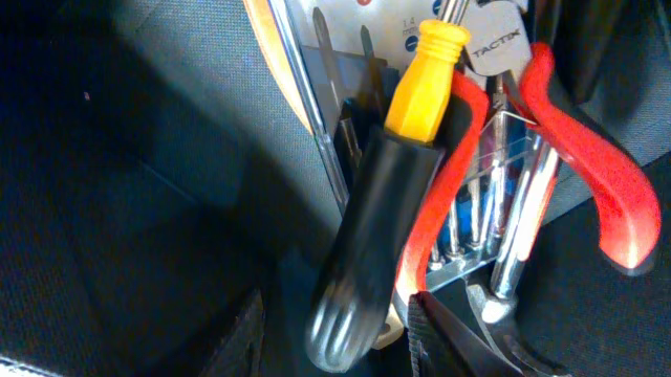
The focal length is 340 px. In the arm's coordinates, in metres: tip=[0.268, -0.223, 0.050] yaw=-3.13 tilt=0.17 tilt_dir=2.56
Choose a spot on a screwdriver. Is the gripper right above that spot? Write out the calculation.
Screwdriver: pixel (402, 156)
Going straight down, the gripper lands at: (334, 309)
Error right in the picture ≈ 0.015 m
Error up in the picture ≈ 0.047 m
Picture right, in the arm's axes = (cos(yaw), sin(yaw)) = (cos(-3.13), sin(-3.13)) = (-1.000, -0.012)
Picture up, in the arm's axes = (-sin(yaw), cos(yaw)) = (0.012, -1.000)
Move = error right × picture right + error up × picture up = 0.015 × (-1.000, -0.012) + 0.047 × (0.012, -1.000) = (-0.014, -0.047) m
Target = tip + move = (0.268, -0.223) + (-0.014, -0.047) = (0.254, -0.270) m
Length of the move = √((-0.014)² + (-0.047)²) = 0.049 m
Lined up (within 0.02 m)? 0.049 ≥ 0.02, so no
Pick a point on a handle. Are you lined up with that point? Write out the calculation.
Handle: pixel (604, 165)
Going straight down, the gripper lands at: (334, 309)
Error right in the picture ≈ 0.066 m
Error up in the picture ≈ 0.041 m
Picture right, in the arm's axes = (cos(yaw), sin(yaw)) = (cos(-3.13), sin(-3.13)) = (-1.000, -0.012)
Picture up, in the arm's axes = (-sin(yaw), cos(yaw)) = (0.012, -1.000)
Move = error right × picture right + error up × picture up = 0.066 × (-1.000, -0.012) + 0.041 × (0.012, -1.000) = (-0.066, -0.042) m
Target = tip + move = (0.268, -0.223) + (-0.066, -0.042) = (0.202, -0.265) m
Length of the move = √((-0.066)² + (-0.042)²) = 0.078 m
Lined up (within 0.02 m)? 0.078 ≥ 0.02, so no
